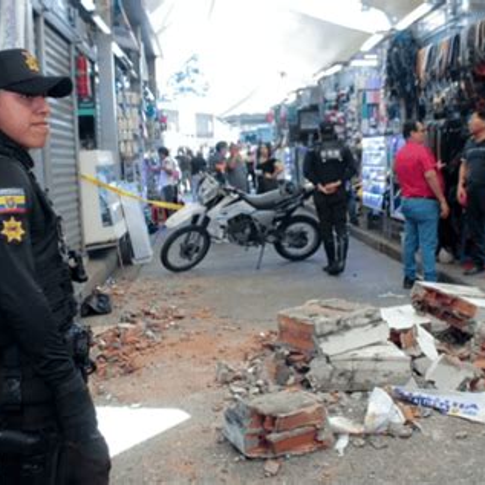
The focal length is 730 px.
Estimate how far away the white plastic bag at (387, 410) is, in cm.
427.0
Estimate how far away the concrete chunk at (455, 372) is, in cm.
480.5
